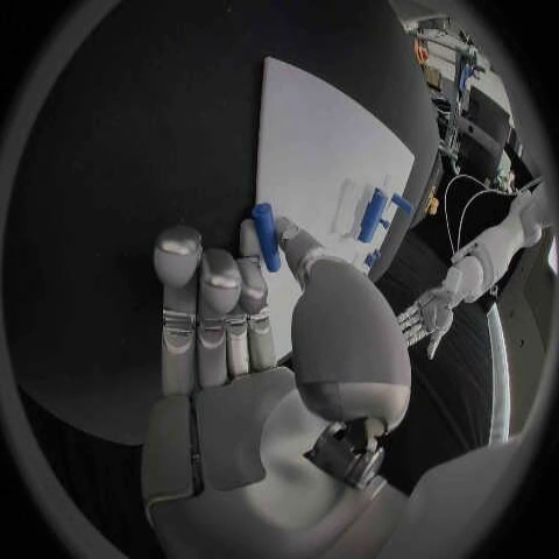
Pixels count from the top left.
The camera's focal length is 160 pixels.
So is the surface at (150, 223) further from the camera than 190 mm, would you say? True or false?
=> False
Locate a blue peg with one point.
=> (267, 236)
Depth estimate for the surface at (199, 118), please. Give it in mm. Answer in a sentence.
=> The image puts the surface at (199, 118) at a depth of 69 mm.
